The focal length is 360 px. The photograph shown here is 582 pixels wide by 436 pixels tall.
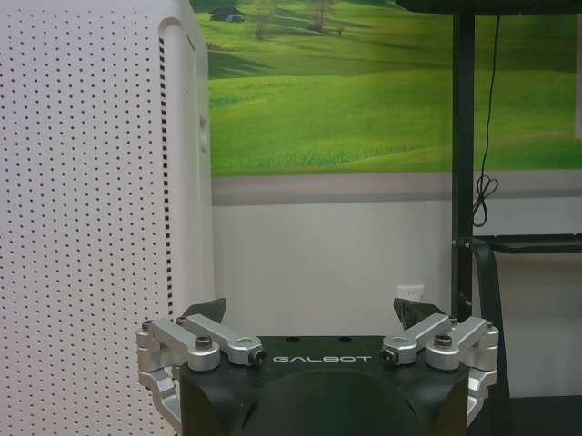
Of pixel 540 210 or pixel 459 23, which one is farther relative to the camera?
pixel 540 210

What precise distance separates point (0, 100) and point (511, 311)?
1348 millimetres

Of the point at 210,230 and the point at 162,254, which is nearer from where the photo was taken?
the point at 162,254

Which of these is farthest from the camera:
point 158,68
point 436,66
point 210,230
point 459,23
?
point 436,66

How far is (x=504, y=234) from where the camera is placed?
1040 millimetres

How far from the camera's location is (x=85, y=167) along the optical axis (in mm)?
558

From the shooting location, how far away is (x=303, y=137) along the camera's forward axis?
1.047 meters

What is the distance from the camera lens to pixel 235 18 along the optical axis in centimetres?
101.7

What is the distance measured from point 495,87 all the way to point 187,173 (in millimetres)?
965

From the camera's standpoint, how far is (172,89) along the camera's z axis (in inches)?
22.49

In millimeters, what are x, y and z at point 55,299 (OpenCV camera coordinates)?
(-377, 122, 567)

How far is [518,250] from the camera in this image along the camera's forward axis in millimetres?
800

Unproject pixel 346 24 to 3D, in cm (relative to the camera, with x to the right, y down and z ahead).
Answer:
(15.9, -57.7, 103.3)

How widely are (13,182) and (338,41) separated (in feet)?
2.886

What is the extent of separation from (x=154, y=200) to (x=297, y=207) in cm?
54.6

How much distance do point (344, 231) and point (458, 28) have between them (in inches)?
24.43

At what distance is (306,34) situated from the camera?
3.377 feet

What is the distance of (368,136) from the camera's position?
1055mm

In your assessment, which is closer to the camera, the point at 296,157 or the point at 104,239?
the point at 104,239

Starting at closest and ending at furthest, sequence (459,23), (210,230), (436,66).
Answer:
(210,230), (459,23), (436,66)

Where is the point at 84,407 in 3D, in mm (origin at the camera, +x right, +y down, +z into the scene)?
(-339, 301, 578)

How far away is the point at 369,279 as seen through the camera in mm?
1083

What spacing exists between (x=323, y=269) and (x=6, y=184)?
77.5 centimetres
